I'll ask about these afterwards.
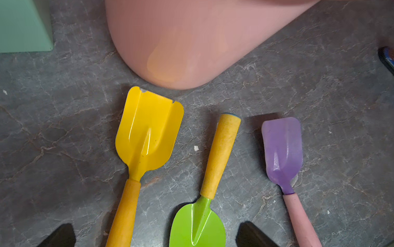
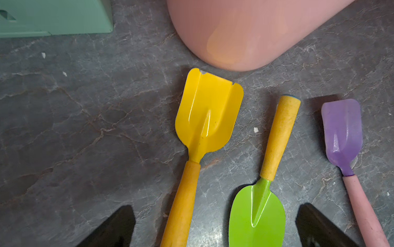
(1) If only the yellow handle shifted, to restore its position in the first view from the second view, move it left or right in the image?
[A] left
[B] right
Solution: A
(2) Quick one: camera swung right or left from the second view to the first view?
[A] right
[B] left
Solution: A
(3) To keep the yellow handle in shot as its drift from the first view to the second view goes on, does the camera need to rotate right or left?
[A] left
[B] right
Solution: B
